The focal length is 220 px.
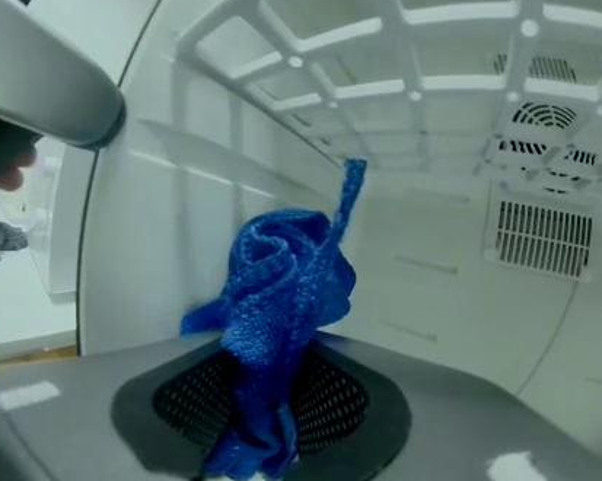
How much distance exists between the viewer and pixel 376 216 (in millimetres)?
212

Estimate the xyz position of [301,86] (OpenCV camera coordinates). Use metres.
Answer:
(0.003, -0.093, 0.117)

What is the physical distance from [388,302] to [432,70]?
0.763 ft

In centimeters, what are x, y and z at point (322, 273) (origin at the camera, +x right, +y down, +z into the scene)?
(0.9, 1.3, 8.6)

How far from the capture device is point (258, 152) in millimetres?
104

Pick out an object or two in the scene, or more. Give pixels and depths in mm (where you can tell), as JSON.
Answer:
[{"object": "fan grille", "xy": [544, 120]}, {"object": "cloth", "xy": [284, 289], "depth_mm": 86}]

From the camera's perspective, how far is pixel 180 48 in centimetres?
5.7

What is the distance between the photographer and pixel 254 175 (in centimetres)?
10.5

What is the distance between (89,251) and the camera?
0.178 feet

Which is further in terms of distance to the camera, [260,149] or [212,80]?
[260,149]

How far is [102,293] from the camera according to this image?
0.06m

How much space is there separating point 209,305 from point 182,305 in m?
0.01

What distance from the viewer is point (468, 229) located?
17.0 cm

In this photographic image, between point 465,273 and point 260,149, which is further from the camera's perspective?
point 465,273

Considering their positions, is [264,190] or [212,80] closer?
[212,80]

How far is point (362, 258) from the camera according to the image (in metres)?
0.22

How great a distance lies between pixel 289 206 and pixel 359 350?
8.8 centimetres
